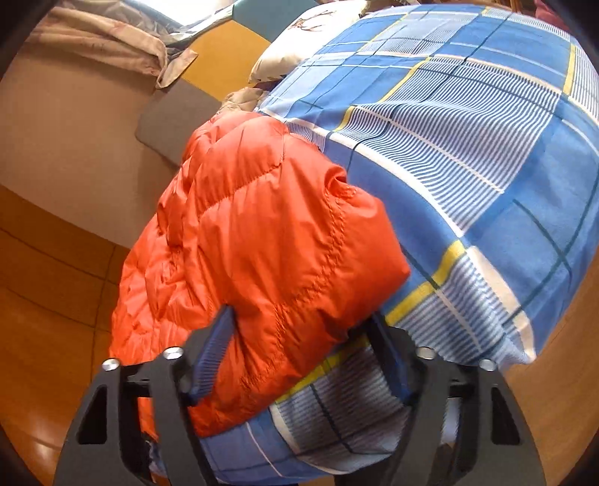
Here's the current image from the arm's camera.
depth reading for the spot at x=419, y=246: 110 millimetres.
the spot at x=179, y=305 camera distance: 138 millimetres.
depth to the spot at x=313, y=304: 89 millimetres.
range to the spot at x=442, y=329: 92 millimetres.
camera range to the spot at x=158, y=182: 1271 millimetres.
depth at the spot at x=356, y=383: 110 millimetres.
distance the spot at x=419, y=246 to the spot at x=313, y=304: 64 millimetres.
